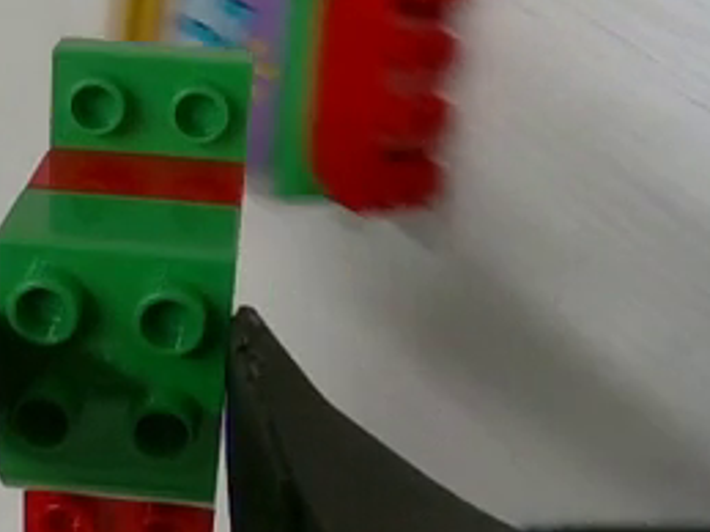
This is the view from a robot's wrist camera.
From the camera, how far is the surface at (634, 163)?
I'd say 255 mm.
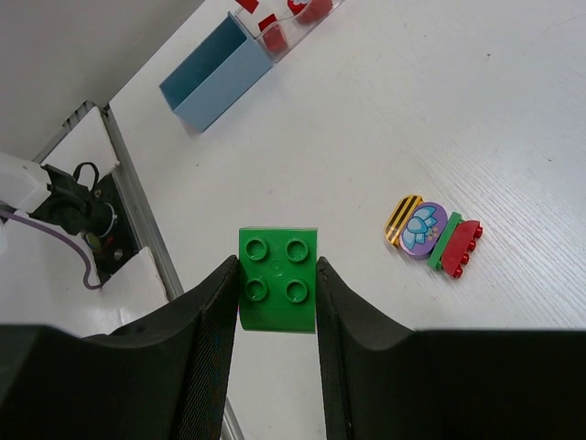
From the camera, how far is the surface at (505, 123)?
I'd say 408 mm.
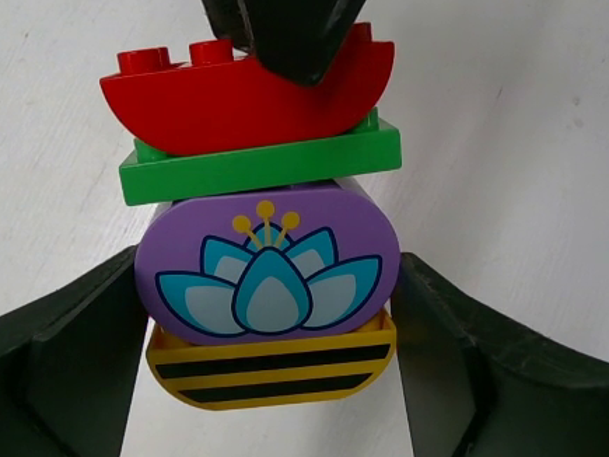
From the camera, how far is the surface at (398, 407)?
I'd say 359 mm.
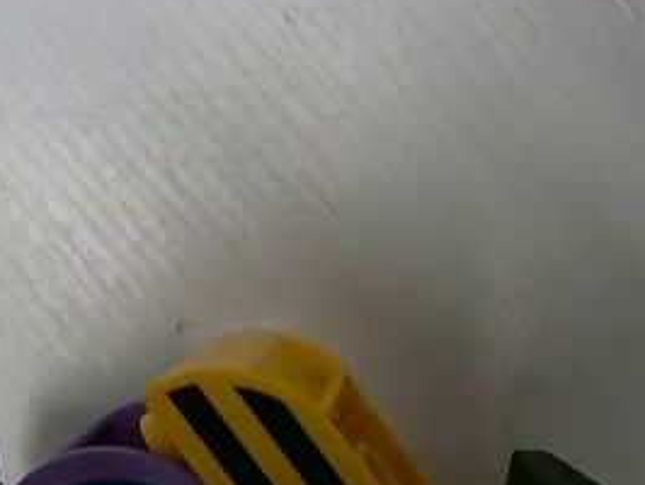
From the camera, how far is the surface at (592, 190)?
I'd say 148 mm.
